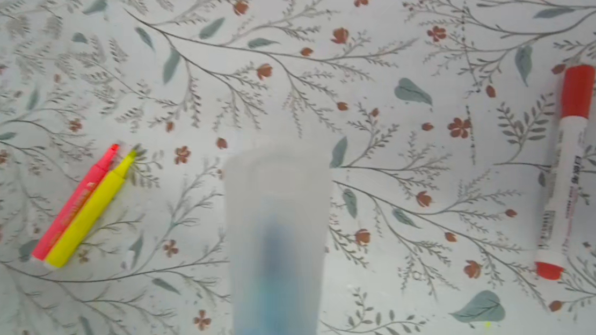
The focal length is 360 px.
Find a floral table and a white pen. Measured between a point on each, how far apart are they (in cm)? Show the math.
Floral table: pixel (319, 4), depth ≈ 33.8 cm
White pen: pixel (562, 176), depth ≈ 24.3 cm
Gap across the image ≈ 21.5 cm
Depth gap = 33.8 - 24.3 = 9.5 cm
Straight-line distance = sqrt(gap across the image^2 + depth gap^2) = sqrt(21.5^2 + 9.5^2) = 23.5 cm
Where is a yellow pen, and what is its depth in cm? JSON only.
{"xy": [91, 215], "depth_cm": 32.6}
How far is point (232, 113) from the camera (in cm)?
33.0
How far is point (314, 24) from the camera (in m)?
0.333
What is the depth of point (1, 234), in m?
0.354
